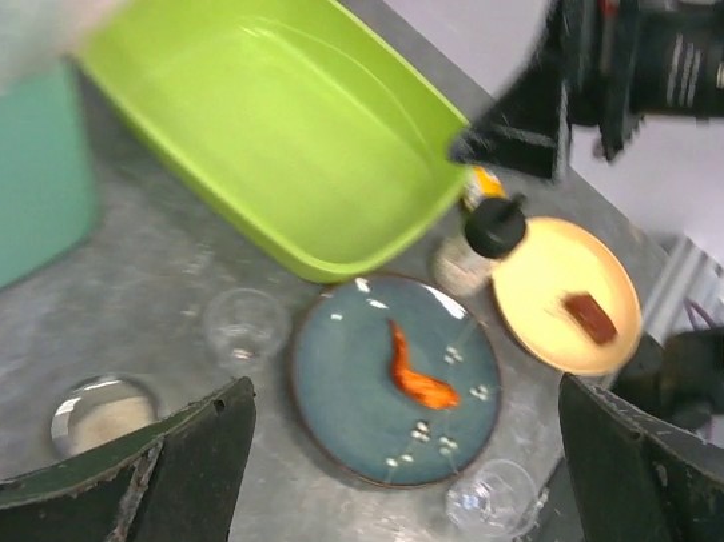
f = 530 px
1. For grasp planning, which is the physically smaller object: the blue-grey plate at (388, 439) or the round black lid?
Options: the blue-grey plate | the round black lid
the round black lid
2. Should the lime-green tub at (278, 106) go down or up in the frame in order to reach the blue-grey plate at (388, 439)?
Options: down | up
down
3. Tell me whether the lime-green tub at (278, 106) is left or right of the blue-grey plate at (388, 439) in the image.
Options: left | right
left
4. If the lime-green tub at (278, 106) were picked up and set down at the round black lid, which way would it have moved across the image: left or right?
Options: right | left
right
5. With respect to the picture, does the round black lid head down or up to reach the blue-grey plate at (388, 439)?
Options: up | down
down
